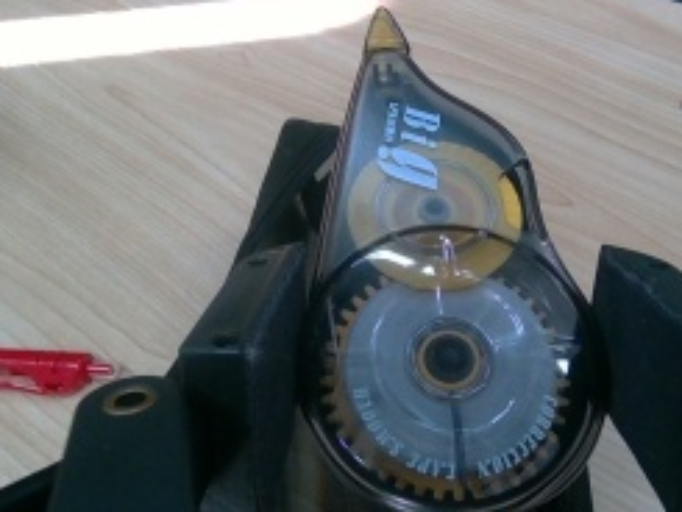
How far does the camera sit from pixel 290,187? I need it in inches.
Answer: Around 7.9 inches
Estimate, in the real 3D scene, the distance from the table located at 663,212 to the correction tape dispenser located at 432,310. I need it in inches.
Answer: Around 8.5 inches
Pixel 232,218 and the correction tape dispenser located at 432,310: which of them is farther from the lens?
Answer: Pixel 232,218
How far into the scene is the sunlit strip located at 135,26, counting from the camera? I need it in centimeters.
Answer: Around 37.1 centimeters
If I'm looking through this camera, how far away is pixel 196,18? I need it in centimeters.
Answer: Around 37.2 centimeters
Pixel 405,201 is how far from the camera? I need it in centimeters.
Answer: Around 9.3 centimeters
